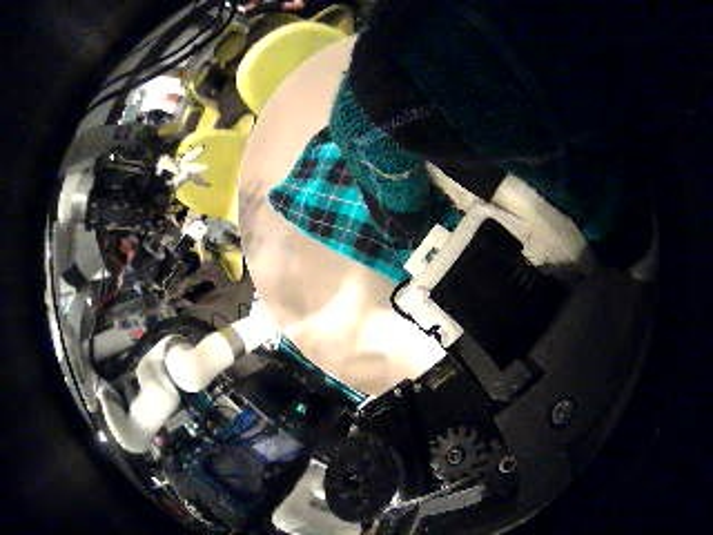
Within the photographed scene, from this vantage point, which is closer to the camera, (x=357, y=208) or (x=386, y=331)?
(x=357, y=208)

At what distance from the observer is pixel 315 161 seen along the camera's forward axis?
25.6 cm

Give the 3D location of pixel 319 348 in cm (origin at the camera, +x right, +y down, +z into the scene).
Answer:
(-7.0, 19.3, 35.1)

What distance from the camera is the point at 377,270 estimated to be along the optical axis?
0.252m

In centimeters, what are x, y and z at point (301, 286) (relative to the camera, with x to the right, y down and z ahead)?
(-10.0, 4.8, 33.6)

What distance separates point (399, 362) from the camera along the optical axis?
0.284m

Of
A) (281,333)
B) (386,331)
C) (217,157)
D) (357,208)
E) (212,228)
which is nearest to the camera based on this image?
(357,208)

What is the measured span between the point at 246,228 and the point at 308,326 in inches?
11.16

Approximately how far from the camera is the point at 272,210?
13.04 inches

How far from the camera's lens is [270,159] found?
31.2cm

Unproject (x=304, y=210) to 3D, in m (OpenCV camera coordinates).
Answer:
(-0.078, -0.088, 0.269)

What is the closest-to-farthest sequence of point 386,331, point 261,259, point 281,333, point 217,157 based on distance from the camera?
point 386,331, point 261,259, point 281,333, point 217,157

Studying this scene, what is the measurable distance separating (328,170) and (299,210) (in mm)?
82

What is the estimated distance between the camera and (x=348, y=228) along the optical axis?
25.2cm

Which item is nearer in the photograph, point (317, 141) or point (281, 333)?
point (317, 141)

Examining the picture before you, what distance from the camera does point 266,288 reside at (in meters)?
0.381

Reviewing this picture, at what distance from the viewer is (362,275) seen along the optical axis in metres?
0.282

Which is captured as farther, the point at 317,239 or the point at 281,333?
the point at 281,333

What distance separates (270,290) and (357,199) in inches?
11.48

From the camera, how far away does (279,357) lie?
1.684ft

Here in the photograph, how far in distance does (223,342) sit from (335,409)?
386mm

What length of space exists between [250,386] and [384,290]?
477 millimetres

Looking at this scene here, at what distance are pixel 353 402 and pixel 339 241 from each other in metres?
0.499
